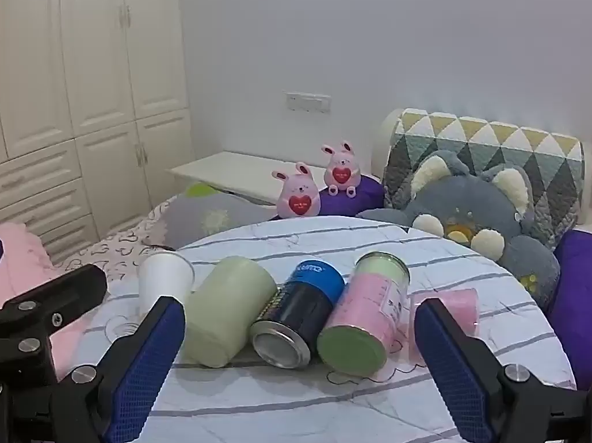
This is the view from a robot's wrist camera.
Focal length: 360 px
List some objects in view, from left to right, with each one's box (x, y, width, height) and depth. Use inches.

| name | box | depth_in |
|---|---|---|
| white cup | [138, 251, 56, 68] | 14.7 |
| pale green cylinder | [182, 257, 95, 111] | 12.5 |
| black blue can | [250, 260, 95, 109] | 11.9 |
| pink rabbit toy | [272, 163, 48, 55] | 35.0 |
| purple cushion | [319, 176, 65, 41] | 43.5 |
| pink rabbit toy | [322, 142, 39, 56] | 42.1 |
| gray plush toy | [358, 151, 202, 158] | 33.5 |
| pink cup | [408, 289, 70, 78] | 12.0 |

